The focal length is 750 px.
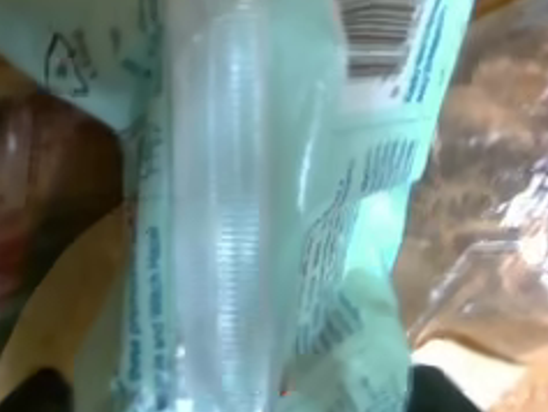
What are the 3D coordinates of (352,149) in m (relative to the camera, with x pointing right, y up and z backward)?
(0.010, 0.008, -0.099)

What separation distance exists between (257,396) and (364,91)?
1.67 inches

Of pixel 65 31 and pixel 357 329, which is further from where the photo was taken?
pixel 357 329

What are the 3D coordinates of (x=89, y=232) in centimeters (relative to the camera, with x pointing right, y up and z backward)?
(-3.3, -0.5, -13.2)

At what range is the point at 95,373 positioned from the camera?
0.105 meters

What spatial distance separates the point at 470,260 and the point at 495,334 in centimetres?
2.0

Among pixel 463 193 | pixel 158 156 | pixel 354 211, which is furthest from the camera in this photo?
pixel 463 193

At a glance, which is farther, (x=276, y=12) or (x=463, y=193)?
(x=463, y=193)

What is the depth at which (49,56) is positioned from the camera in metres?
0.101

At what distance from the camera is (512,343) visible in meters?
0.162

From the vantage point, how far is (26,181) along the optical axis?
0.124m

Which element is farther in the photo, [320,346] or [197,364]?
[320,346]

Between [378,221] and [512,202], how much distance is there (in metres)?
0.035

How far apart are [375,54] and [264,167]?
0.071ft

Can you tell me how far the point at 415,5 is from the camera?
0.099 m

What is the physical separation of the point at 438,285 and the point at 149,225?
0.078 metres

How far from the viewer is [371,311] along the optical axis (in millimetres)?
131

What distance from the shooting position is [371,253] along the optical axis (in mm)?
131

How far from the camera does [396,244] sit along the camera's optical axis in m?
0.135

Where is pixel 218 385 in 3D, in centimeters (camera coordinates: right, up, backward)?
(-0.7, -2.3, -9.8)

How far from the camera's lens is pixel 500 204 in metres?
0.148

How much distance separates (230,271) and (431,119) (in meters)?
0.041

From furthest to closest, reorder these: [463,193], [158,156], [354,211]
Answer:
1. [463,193]
2. [354,211]
3. [158,156]
